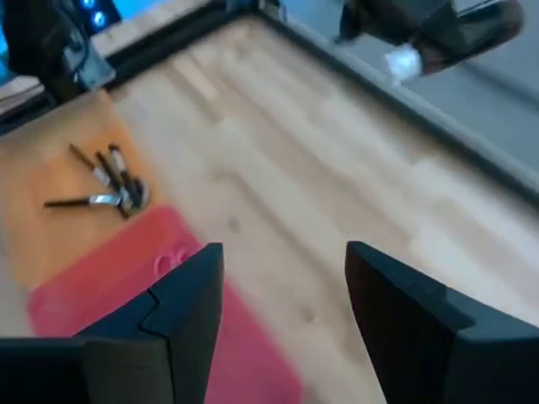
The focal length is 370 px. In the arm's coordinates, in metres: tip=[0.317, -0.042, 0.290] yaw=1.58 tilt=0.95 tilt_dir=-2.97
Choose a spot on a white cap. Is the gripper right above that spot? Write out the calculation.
White cap: pixel (402, 57)
Spot straight below the gripper: (336, 380)
Gap right in the picture ≈ 0.085 m
Gap up in the picture ≈ 0.207 m
Picture right, in the arm's axes = (cos(yaw), sin(yaw)) = (cos(1.58), sin(1.58)) = (-0.009, 1.000)
Picture up, in the arm's axes = (-sin(yaw), cos(yaw)) = (-1.000, -0.009)
Move = gap right × picture right + gap up × picture up = 0.085 × (-0.009, 1.000) + 0.207 × (-1.000, -0.009) = (-0.208, 0.083) m
Goal = tip + move = (0.317, -0.042) + (-0.208, 0.083) = (0.109, 0.041) m
Length of the move = √((-0.208)² + 0.083²) = 0.224 m
Lined up (within 0.02 m)? 0.224 ≥ 0.02, so no
